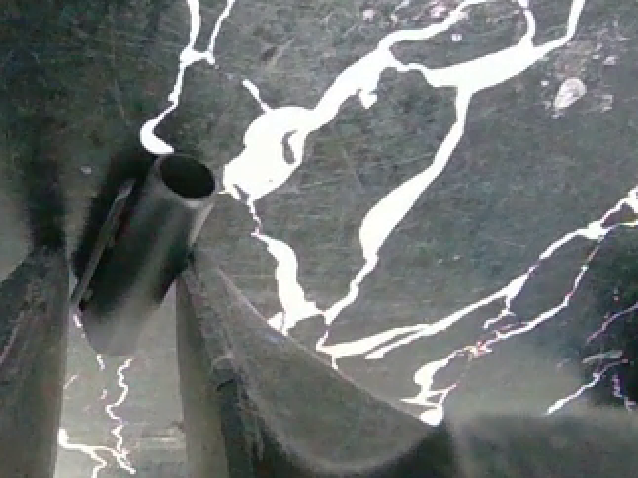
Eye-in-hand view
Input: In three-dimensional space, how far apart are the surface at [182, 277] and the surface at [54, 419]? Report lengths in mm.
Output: 30 millimeters
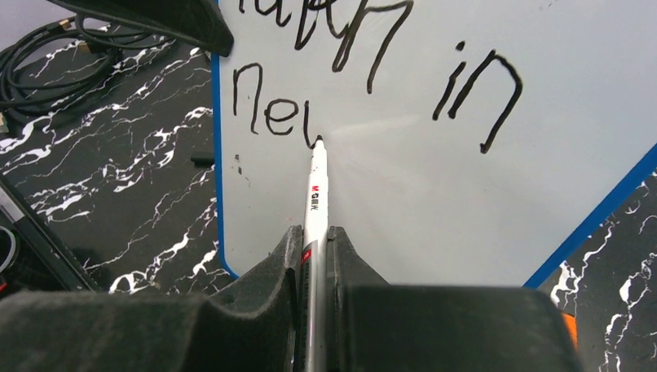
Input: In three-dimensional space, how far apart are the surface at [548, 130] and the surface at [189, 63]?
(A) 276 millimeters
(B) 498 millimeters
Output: B
